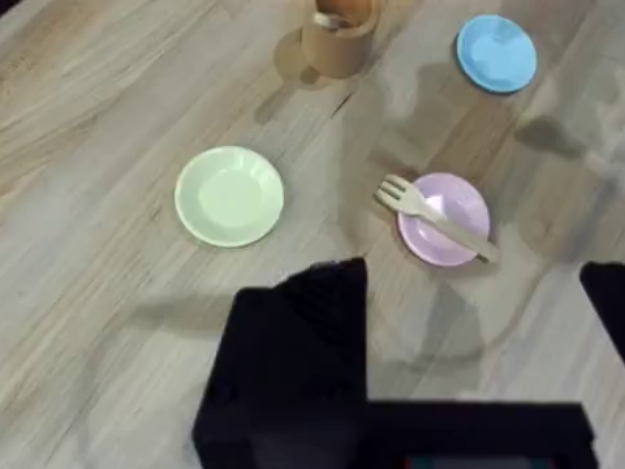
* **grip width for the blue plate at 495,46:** 8 centimeters
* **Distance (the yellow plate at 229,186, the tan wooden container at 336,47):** 14 centimeters
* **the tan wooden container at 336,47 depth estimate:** 37 centimeters
